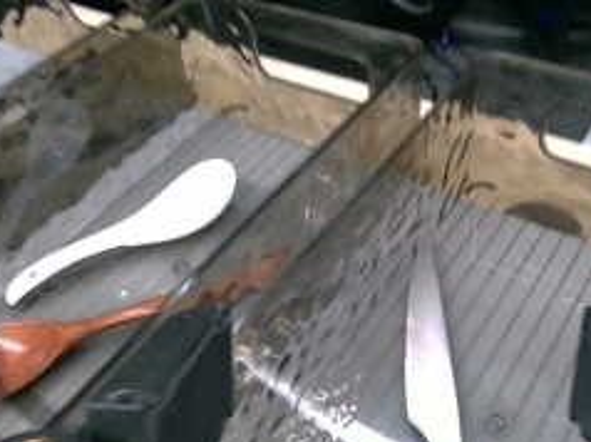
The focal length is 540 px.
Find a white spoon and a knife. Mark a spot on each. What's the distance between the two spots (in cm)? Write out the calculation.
White spoon: pixel (132, 229), depth ≈ 28.9 cm
Knife: pixel (430, 371), depth ≈ 22.9 cm
Gap in the image plane ≈ 16.5 cm
Depth gap = 28.9 − 22.9 = 6.0 cm
Distance = √(gap in the image plane² + depth gap²) = √(16.5² + 6.0²) = 17.6 cm
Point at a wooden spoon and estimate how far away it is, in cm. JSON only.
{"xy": [11, 353], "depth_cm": 24.4}
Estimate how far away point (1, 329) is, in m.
0.25
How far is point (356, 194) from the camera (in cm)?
20.2
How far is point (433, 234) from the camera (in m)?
0.28
